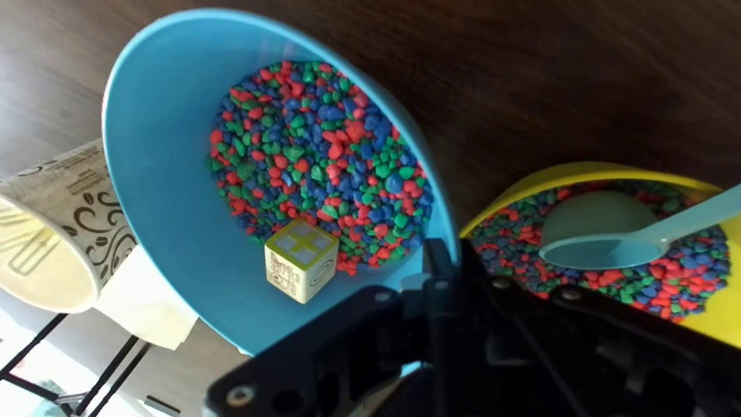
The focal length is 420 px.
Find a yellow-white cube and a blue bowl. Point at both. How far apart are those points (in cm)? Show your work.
Yellow-white cube: pixel (301, 261), depth: about 23.1 cm
Blue bowl: pixel (168, 180), depth: about 23.0 cm
Offset in the image plane: about 8.4 cm
Depth offset = 23.1 - 23.0 = 0.1 cm
Straight-line distance = sqrt(offset in the image plane^2 + depth offset^2) = sqrt(8.4^2 + 0.1^2) = 8.4 cm
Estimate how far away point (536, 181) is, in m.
0.213
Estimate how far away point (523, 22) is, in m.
0.218
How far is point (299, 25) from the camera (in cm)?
24.5
